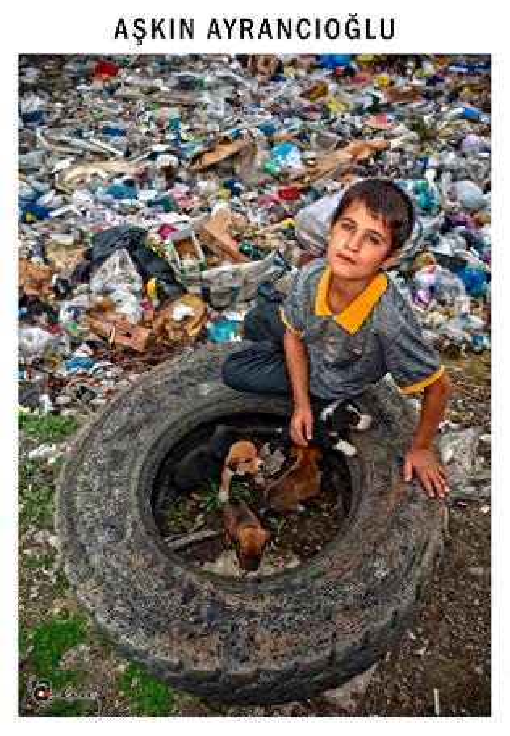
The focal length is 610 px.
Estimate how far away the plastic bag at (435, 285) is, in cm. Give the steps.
Endpoints: (412, 276), (467, 297)
Physical size: about 37.0 cm
Apparent size = sqrt((467 - 412)^2 + (297 - 276)^2) = 59 px
Distance from the camera = focal length * physical size / apparent size = 610 * 37.0 / 59 = 382.5 cm
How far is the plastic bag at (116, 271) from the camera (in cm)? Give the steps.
Endpoints: (88, 282), (143, 282)
Physical size: about 34.3 cm
Apparent size = 143 - 88 = 55 px
Distance from the camera = focal length * physical size / apparent size = 610 * 34.3 / 55 = 380.4 cm
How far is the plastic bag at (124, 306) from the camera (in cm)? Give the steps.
Endpoints: (121, 289), (134, 323)
Physical size: about 22.3 cm
Apparent size = sqrt((134 - 121)^2 + (323 - 289)^2) = 36 px
Distance from the camera = focal length * physical size / apparent size = 610 * 22.3 / 36 = 377.9 cm
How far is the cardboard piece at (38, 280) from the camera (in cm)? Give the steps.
Endpoints: (35, 262), (35, 297)
Physical size: about 22.7 cm
Apparent size = 297 - 262 = 35 px
Distance from the camera = focal length * physical size / apparent size = 610 * 22.7 / 35 = 395.6 cm
